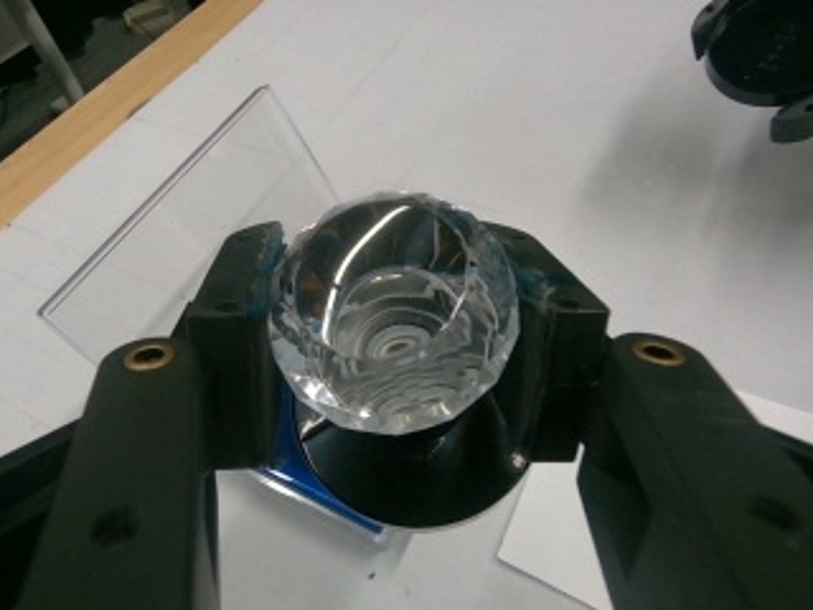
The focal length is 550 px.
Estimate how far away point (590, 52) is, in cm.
38.3
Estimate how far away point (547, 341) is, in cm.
8.3
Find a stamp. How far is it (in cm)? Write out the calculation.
Position in the image: (392, 311)
Edge pixels: (395, 196), (395, 435)
Apparent span = 435 - 196 = 239 px
Real span: about 4.3 cm
Depth = focal length * real span / apparent span = 550 * 4.3 / 239 = 9.9 cm
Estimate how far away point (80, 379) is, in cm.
27.6
